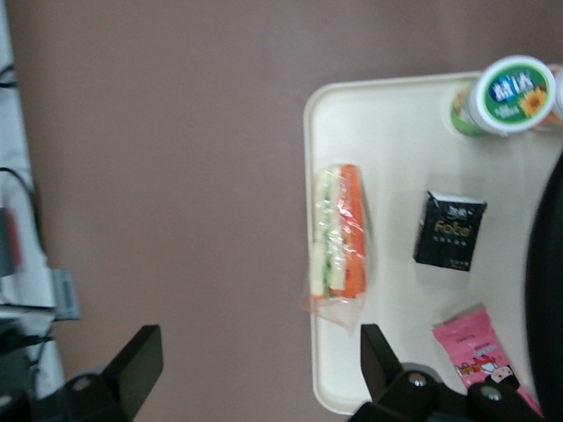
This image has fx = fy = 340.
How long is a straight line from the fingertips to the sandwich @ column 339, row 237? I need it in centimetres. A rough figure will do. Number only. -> 22
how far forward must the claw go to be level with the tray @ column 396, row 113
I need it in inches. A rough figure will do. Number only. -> 8
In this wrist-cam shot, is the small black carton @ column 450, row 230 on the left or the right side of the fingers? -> right
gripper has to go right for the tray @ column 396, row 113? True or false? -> true
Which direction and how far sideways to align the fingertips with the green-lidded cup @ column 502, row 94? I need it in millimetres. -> 174 to the right
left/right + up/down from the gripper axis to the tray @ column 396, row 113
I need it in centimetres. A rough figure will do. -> 12 to the right, then 13 up
